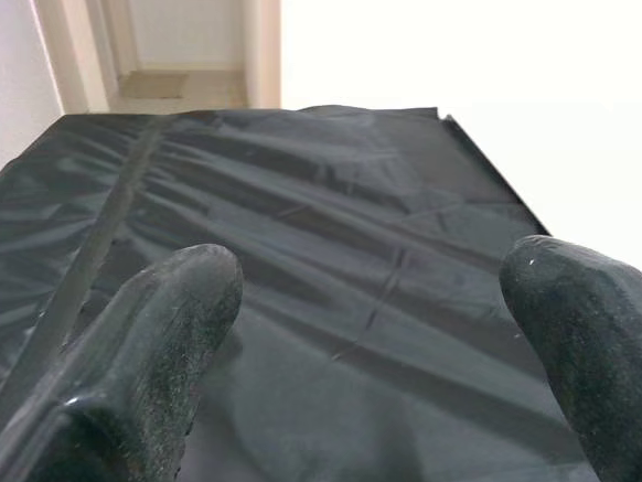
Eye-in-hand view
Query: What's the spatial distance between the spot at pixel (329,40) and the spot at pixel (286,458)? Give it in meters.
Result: 0.529 meters
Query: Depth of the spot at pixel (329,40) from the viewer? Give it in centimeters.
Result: 57.9 centimeters
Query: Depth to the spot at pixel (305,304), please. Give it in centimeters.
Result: 25.9 centimeters
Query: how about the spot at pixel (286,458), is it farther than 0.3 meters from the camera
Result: Nope
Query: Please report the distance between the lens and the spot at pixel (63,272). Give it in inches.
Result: 11.0 inches
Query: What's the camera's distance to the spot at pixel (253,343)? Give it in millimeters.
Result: 231 millimeters
